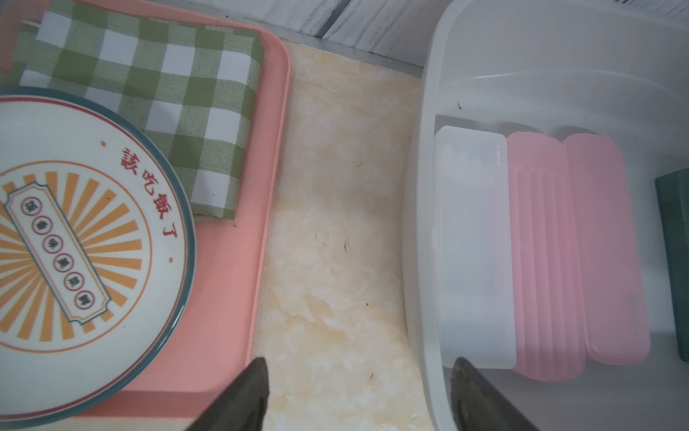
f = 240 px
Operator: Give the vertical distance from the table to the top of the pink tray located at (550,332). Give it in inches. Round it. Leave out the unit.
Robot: 1
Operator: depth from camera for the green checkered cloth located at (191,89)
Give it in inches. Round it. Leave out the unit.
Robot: 8
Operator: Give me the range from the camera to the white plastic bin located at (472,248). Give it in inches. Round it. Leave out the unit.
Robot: 8
